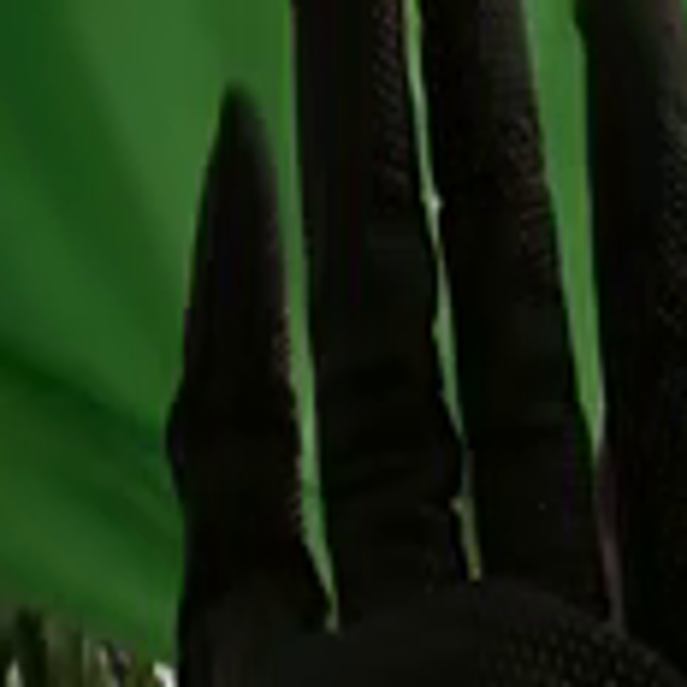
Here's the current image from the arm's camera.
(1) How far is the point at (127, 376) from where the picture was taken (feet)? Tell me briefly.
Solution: Roughly 4.4 ft from the viewpoint.
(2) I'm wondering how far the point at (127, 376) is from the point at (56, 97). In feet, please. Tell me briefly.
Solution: Around 1.0 ft.
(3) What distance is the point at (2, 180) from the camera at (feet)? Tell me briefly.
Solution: Depth: 4.1 ft.
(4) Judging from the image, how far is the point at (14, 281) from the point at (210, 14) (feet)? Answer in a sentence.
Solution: I'd say 1.4 ft.
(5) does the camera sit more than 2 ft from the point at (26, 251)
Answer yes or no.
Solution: yes
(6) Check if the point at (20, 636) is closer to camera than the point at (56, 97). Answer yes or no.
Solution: no
